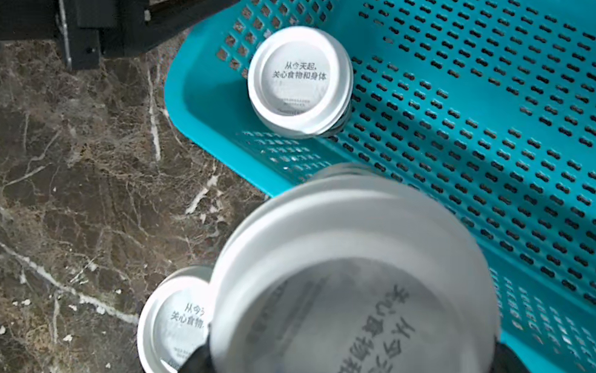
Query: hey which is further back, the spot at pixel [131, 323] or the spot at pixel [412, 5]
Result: the spot at pixel [131, 323]
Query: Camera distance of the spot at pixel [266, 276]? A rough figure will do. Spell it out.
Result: nine centimetres
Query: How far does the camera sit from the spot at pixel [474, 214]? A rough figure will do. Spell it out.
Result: thirty centimetres
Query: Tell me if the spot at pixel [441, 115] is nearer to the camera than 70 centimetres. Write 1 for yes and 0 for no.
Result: 1
